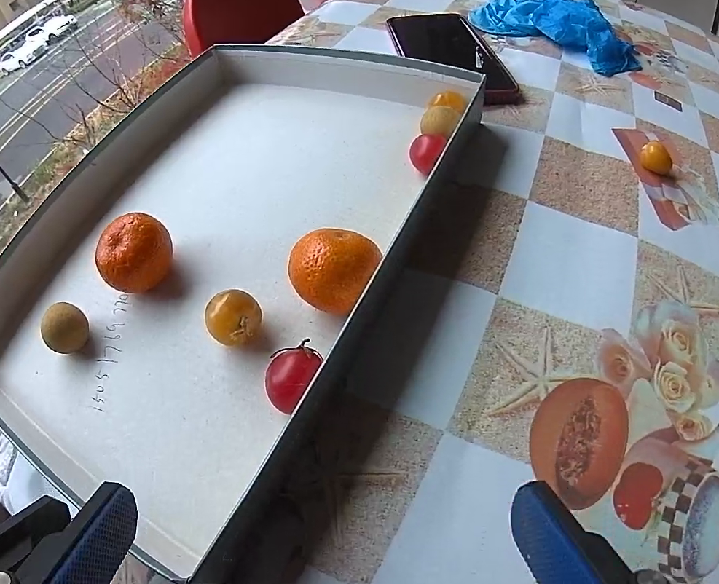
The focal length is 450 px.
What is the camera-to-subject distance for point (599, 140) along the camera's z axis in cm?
25.1

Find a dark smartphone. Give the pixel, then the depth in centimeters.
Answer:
(449, 47), 32.0 centimeters

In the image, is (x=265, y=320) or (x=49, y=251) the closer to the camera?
(x=265, y=320)

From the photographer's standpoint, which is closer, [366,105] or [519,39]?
[366,105]

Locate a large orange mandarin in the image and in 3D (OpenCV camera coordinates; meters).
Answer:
[135, 251], at (-0.100, -0.021, 0.184)

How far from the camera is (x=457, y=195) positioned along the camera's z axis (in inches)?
9.01

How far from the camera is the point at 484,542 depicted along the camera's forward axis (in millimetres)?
133

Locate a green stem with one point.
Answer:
[304,345]

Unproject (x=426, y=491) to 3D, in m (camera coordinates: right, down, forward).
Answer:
(0.025, 0.070, 0.147)

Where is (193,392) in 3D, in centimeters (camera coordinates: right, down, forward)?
(-6.9, 4.1, 17.4)

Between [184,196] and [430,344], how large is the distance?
167 mm

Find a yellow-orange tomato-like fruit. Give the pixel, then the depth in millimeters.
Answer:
[232, 317], 171 millimeters

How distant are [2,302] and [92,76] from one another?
3451 mm

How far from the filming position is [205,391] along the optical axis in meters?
0.17

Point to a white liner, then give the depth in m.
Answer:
(261,165), 0.255 m

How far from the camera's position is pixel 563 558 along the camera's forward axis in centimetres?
7.5

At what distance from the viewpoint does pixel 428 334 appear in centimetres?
18.4

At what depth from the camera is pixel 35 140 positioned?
248.2 cm

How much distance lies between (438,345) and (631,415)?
8.7 cm

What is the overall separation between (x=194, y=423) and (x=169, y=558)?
5.9 centimetres

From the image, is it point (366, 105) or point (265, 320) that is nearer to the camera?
point (265, 320)

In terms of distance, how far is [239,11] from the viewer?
81.7cm

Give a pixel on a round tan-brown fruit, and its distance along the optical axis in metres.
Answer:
[65, 328], 0.178 metres
